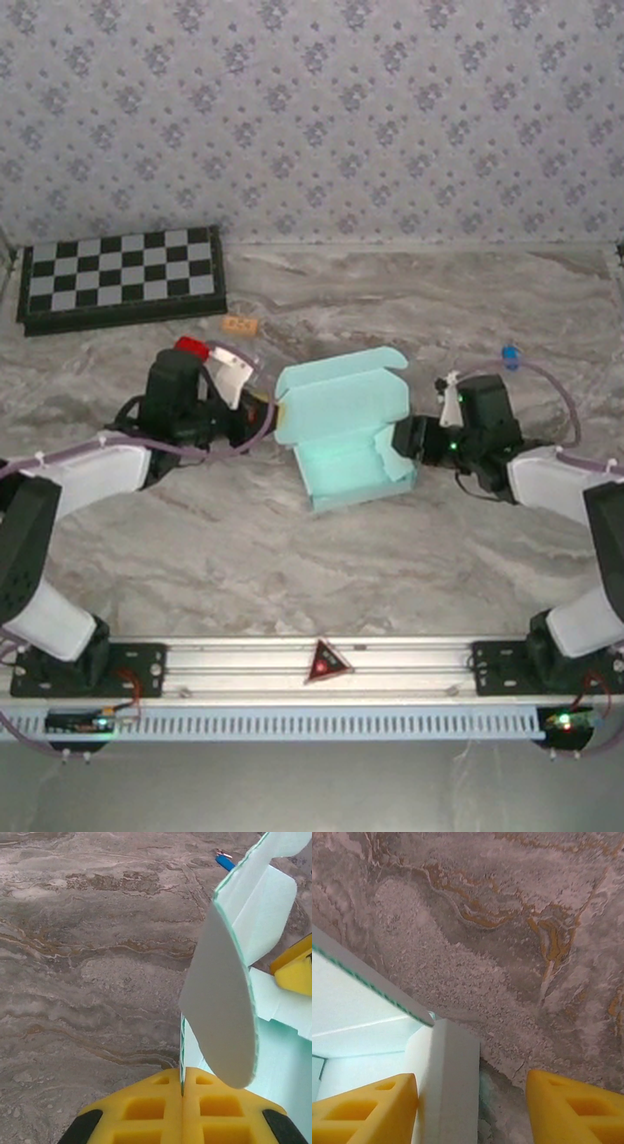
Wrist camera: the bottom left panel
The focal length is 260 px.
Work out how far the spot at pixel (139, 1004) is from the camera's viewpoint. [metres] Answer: 0.230
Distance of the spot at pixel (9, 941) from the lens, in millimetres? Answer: 224
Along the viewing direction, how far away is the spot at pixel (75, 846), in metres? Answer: 0.318
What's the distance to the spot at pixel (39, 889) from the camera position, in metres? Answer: 0.264
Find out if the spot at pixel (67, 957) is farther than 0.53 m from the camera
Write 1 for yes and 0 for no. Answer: 0
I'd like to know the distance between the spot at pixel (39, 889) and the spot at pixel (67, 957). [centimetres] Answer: 8.8
